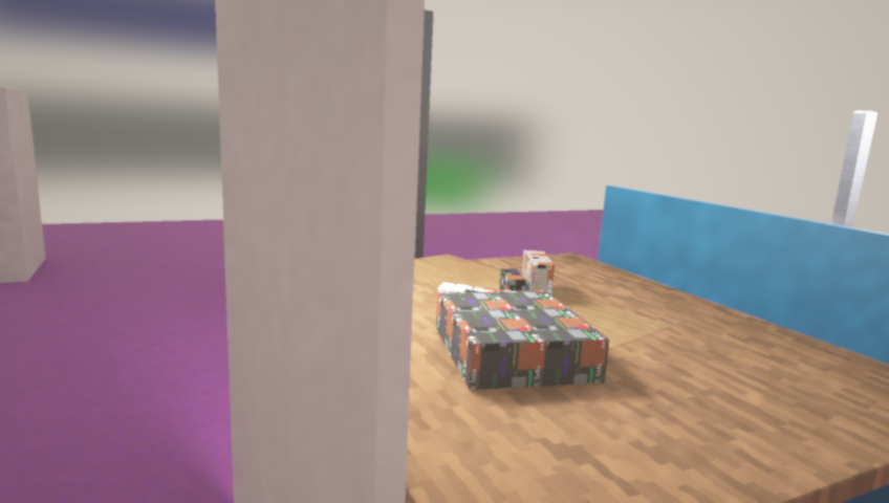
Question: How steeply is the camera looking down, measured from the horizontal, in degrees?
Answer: 13 degrees

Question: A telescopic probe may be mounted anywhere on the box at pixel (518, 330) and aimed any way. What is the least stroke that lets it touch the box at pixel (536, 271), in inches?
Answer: 4.4 inches

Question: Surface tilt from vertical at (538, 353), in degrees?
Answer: 0 degrees

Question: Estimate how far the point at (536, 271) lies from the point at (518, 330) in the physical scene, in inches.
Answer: 13.0 inches

